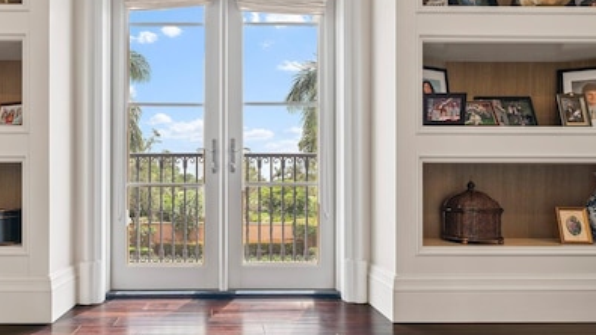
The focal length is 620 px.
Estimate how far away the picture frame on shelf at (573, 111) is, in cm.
305.1
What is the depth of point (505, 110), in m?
3.195
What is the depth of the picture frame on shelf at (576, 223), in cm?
298.0
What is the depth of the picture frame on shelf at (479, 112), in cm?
314.1
